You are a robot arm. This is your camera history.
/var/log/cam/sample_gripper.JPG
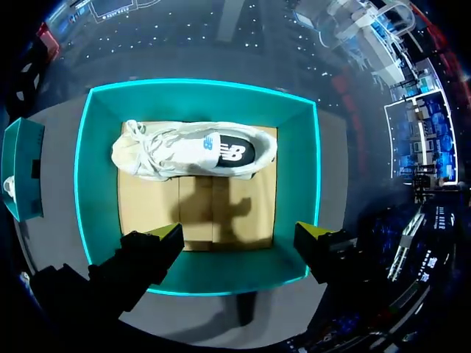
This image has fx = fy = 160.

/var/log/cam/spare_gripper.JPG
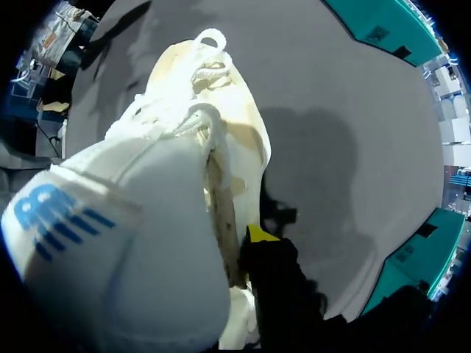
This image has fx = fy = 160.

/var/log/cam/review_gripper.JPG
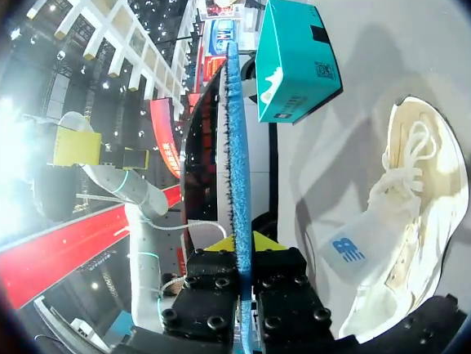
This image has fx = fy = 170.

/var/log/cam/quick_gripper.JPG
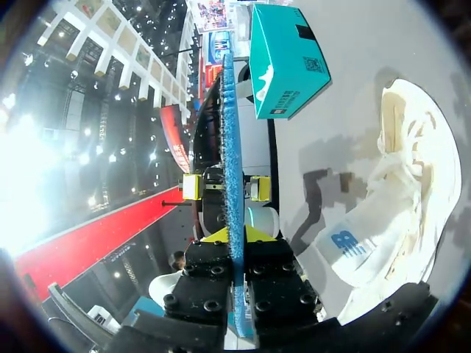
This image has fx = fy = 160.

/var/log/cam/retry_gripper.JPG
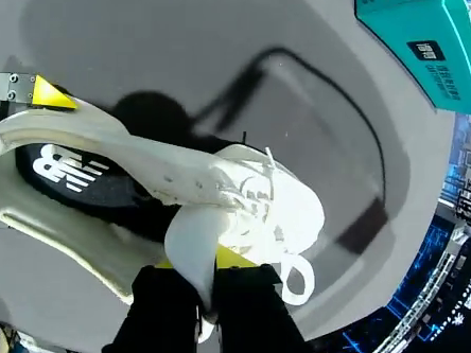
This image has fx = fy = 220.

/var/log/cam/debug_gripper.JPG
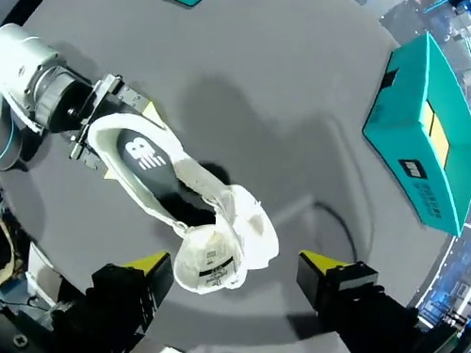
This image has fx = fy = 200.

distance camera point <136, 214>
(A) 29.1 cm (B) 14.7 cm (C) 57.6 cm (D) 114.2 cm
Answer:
(A) 29.1 cm
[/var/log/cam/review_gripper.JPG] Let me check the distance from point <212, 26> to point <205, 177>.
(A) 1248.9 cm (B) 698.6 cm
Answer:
(B) 698.6 cm
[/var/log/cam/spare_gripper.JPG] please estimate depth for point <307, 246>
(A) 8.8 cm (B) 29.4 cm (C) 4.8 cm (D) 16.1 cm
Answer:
(D) 16.1 cm
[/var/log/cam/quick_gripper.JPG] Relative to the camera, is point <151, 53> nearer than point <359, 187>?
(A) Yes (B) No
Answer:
(B) No
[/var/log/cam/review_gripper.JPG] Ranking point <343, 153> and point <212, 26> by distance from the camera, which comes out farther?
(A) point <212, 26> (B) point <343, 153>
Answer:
(A) point <212, 26>
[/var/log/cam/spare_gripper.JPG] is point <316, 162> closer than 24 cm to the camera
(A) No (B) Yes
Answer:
(B) Yes
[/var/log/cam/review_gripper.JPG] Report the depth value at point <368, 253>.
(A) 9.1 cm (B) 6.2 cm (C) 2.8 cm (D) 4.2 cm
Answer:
(A) 9.1 cm
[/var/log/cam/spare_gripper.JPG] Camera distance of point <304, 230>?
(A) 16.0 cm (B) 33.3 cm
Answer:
(A) 16.0 cm
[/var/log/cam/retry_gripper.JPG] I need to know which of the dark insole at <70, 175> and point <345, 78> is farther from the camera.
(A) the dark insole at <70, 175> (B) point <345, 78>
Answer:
(B) point <345, 78>
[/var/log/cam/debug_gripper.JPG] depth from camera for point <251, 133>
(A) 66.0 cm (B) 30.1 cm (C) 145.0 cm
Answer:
(B) 30.1 cm
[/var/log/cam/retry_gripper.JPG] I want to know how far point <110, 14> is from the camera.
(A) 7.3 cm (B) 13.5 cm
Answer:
(B) 13.5 cm
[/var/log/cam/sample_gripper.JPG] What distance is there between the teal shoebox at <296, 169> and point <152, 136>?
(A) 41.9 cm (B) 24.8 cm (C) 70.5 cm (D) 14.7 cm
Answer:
(B) 24.8 cm
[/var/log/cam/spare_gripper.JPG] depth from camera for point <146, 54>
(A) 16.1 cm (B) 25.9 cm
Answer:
(A) 16.1 cm
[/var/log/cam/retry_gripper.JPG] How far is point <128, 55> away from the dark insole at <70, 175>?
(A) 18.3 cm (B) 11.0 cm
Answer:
(B) 11.0 cm
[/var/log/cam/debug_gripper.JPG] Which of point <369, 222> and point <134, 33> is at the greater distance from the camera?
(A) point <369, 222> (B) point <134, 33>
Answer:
(A) point <369, 222>
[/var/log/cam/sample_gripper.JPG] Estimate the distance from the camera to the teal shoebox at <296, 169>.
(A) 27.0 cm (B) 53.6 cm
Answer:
(A) 27.0 cm
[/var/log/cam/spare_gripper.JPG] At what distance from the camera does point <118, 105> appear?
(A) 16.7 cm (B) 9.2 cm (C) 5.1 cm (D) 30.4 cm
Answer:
(A) 16.7 cm
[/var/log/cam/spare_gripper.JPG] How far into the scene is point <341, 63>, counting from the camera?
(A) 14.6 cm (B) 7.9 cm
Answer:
(A) 14.6 cm
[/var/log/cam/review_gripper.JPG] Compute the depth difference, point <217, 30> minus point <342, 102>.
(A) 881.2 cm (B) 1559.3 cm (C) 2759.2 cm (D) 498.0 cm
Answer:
(D) 498.0 cm
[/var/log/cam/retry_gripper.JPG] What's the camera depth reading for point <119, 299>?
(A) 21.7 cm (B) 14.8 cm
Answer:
(A) 21.7 cm
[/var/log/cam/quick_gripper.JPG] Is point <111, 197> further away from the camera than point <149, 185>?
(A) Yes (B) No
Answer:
(B) No
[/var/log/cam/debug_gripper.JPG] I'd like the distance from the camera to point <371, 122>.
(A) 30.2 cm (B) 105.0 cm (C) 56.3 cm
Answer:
(A) 30.2 cm
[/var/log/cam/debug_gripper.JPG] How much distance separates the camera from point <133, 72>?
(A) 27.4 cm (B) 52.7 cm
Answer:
(A) 27.4 cm
